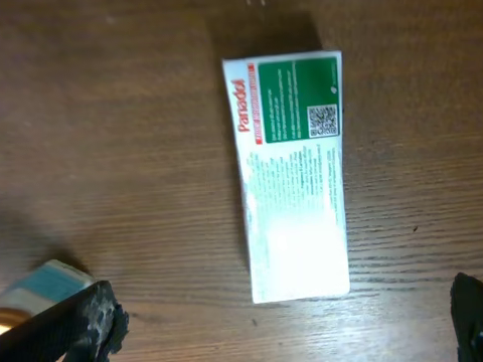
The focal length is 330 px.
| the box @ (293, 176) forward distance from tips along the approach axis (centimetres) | 6.7 |
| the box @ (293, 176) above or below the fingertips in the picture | above |
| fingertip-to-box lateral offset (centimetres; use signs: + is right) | 1.1 |
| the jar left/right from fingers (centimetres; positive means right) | -11.8 |
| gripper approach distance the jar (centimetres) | 4.4 |
